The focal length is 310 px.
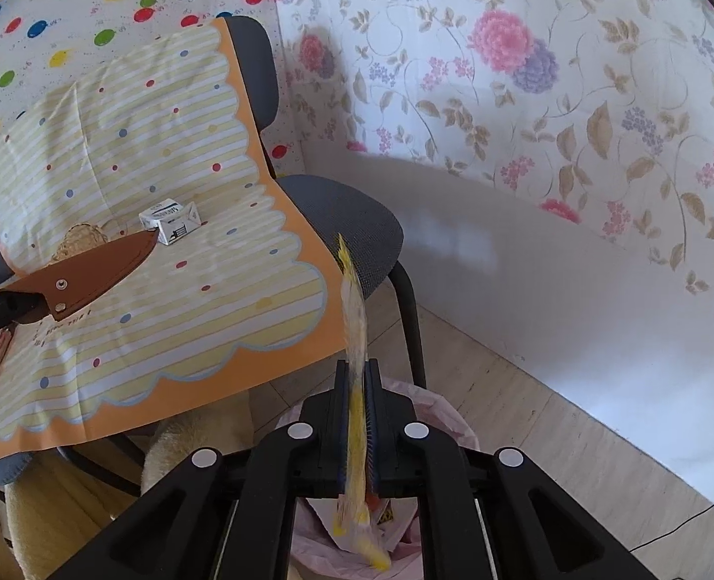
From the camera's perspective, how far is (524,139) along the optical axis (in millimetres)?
397

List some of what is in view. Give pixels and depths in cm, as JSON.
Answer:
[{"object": "pink bag", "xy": [443, 407], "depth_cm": 35.5}]

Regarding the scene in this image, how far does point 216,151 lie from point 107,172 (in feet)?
0.660

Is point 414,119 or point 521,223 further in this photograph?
point 414,119

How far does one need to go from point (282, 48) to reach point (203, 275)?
30.16 inches

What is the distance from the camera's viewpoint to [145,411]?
0.660ft

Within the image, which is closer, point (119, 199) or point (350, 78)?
point (119, 199)

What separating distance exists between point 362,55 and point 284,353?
0.625m

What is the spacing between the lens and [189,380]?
0.712 feet

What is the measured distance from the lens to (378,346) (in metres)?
0.786

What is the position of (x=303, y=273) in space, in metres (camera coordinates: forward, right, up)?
(0.272, -0.047, 0.015)

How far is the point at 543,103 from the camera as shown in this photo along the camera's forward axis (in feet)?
1.098

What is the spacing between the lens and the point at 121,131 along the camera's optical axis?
0.346 meters

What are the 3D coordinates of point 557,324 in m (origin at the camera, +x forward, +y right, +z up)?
(0.525, 0.408, -0.068)

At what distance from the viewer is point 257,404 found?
673 mm

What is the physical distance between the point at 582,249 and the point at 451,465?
1.685 ft

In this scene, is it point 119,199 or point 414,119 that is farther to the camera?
point 414,119

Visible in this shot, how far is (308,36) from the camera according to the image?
573mm
